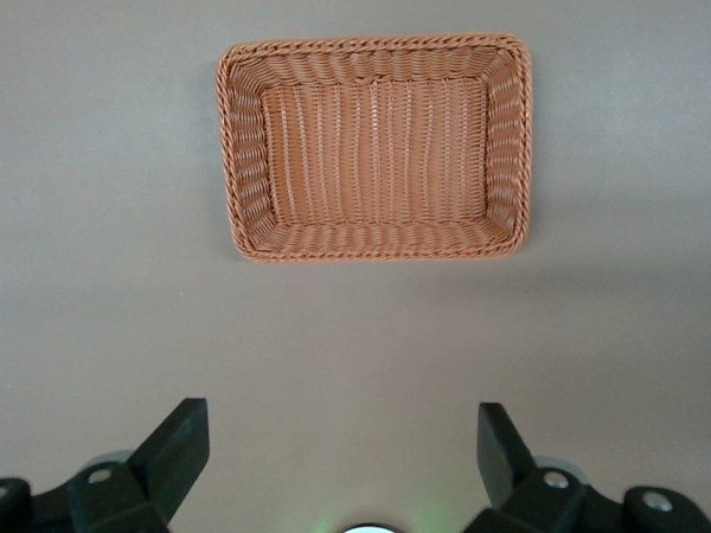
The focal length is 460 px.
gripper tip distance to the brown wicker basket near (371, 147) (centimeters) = 45
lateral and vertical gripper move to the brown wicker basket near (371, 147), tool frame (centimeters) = 1 to the right and 16 up
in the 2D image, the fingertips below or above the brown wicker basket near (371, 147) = below
